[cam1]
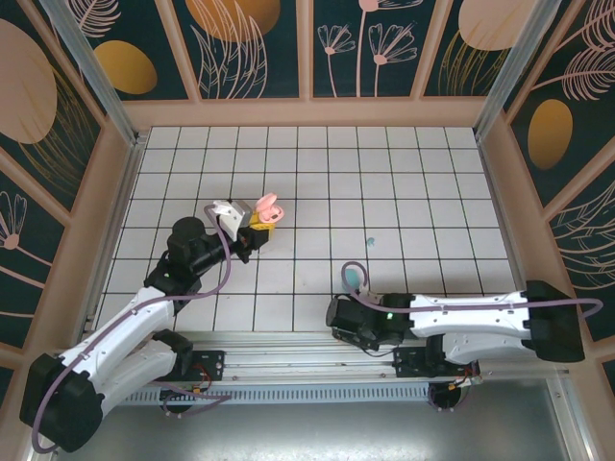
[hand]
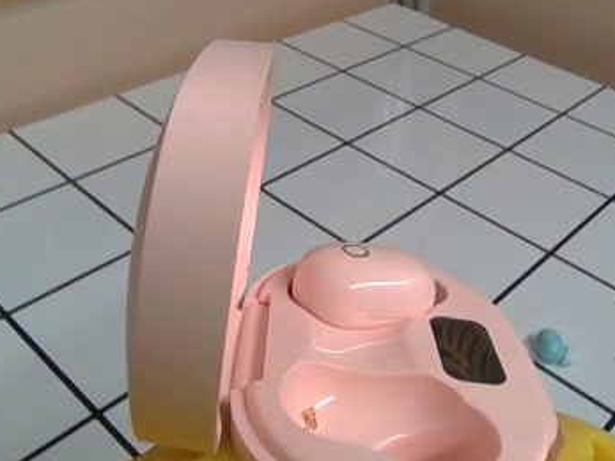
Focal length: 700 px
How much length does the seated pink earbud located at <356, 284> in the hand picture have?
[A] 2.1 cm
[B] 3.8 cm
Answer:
[A]
